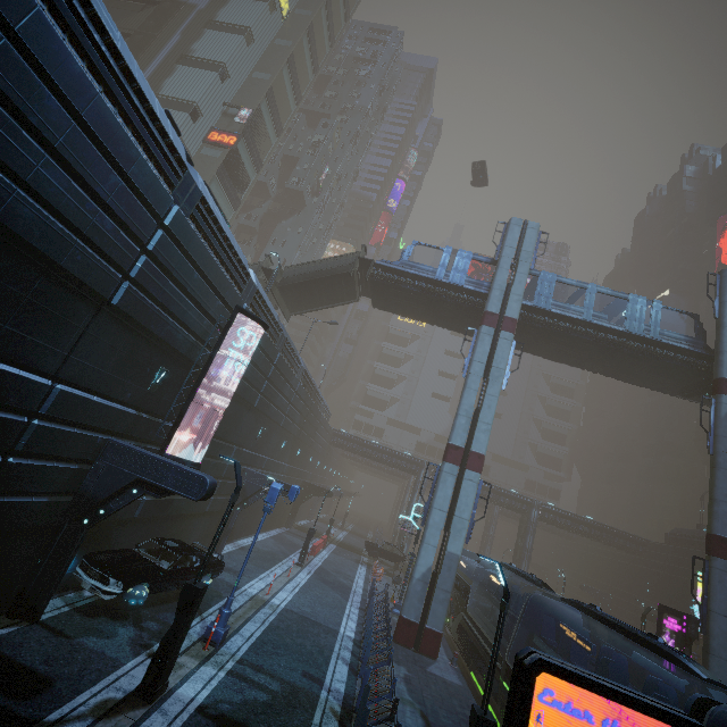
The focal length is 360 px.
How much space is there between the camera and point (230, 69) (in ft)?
124

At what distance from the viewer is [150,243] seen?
10500 mm

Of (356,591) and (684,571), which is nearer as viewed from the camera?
(356,591)

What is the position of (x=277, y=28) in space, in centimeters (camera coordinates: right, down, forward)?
(-1014, -3954, 4297)

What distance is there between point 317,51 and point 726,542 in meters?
63.2

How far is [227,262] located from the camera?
49.2 feet

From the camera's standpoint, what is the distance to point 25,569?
10.0 metres

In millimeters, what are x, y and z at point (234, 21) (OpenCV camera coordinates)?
(-13888, -36893, 39156)

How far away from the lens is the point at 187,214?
1204cm

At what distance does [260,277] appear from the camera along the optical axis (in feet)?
89.1

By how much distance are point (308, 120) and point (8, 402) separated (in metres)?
69.3

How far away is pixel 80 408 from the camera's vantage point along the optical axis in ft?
32.3

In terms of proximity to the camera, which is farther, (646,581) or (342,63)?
(342,63)

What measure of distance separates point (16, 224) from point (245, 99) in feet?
136

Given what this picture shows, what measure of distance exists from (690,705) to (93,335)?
15.6m

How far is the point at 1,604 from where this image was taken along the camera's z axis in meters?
9.66

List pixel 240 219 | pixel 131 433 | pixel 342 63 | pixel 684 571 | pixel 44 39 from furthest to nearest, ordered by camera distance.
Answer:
pixel 342 63
pixel 240 219
pixel 684 571
pixel 131 433
pixel 44 39

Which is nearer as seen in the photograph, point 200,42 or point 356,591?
point 356,591

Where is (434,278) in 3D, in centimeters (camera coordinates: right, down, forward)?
(499, -595, 2556)

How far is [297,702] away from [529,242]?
1067 inches

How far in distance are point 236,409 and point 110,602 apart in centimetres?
931

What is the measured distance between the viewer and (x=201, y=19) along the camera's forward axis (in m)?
39.5

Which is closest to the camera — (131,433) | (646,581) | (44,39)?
(44,39)
